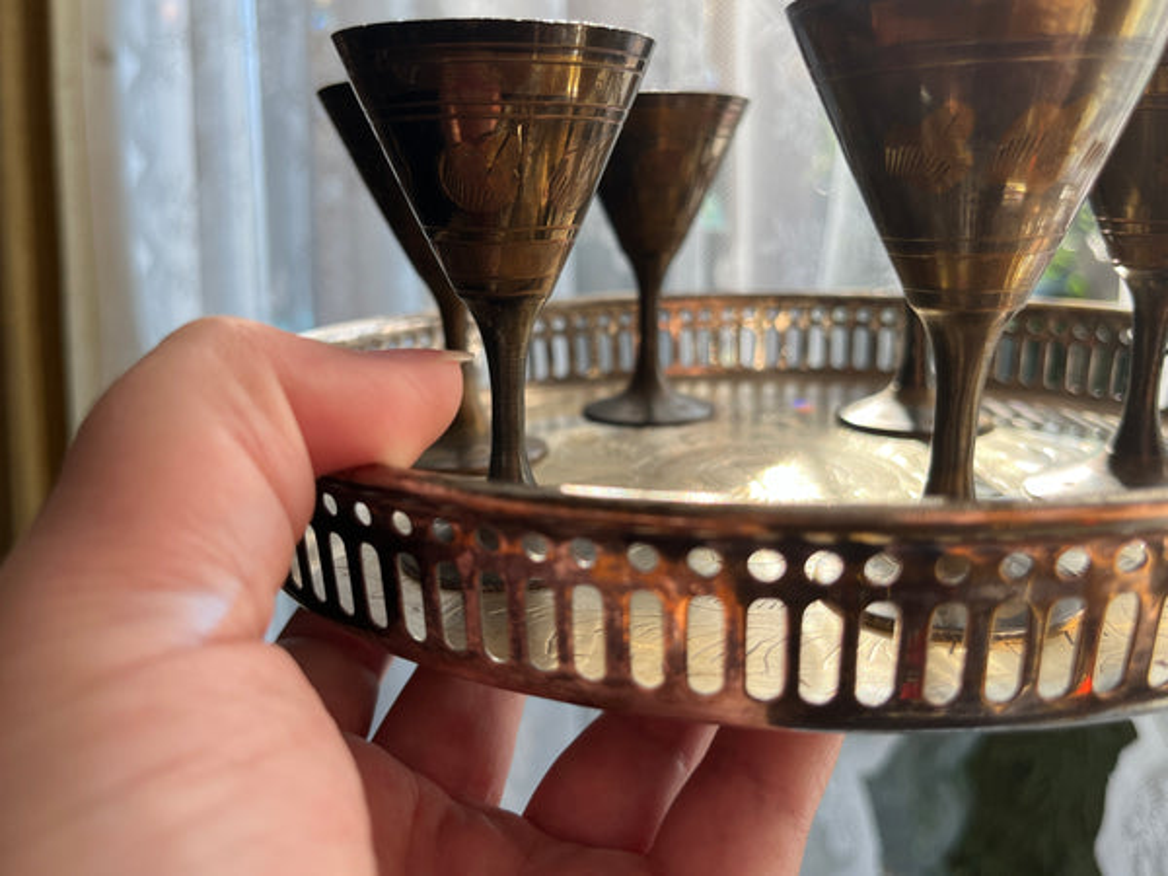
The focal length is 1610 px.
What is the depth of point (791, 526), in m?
0.217
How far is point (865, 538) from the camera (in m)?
0.218
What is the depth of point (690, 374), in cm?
43.6
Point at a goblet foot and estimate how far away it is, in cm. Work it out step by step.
Position in the image: (649, 409)
Edges: (584, 409), (713, 409)
Span in the image = 713 - 584 = 129 px
Real span ≈ 3.1 cm
Depth = focal length × real span / span in the image = 1610 × 3.1 / 129 = 38.7 cm
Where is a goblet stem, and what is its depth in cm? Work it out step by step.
Position in the image: (507, 378)
Edges: (505, 298), (511, 481)
Span in the image = √((511 - 505)² + (481 - 298)²) = 183 px
Real span ≈ 3.3 cm
Depth = focal length × real span / span in the image = 1610 × 3.3 / 183 = 29.0 cm
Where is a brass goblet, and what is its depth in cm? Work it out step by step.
Position in the image: (497, 164)
Edges: (485, 20), (520, 479)
Span in the image = √((520 - 485)² + (479 - 20)²) = 460 px
Real span ≈ 7.4 cm
Depth = focal length × real span / span in the image = 1610 × 7.4 / 460 = 25.9 cm
